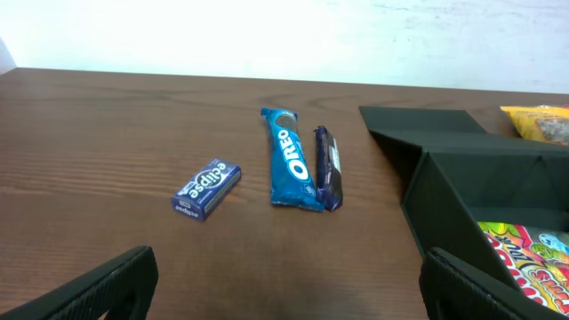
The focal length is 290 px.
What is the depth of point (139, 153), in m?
0.384
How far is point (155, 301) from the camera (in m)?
0.233
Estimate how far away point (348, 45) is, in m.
0.592
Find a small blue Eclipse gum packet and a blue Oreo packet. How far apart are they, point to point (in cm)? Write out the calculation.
Small blue Eclipse gum packet: at (200, 196), depth ≈ 29.7 cm
Blue Oreo packet: at (293, 190), depth ≈ 30.0 cm
Offset across the image ≈ 9.6 cm
Depth offset = 30.0 - 29.7 = 0.3 cm
Straight-line distance = √(offset across the image² + depth offset²) = √(9.6² + 0.3²) = 9.6 cm
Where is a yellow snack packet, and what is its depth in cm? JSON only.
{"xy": [540, 121], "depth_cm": 44.8}
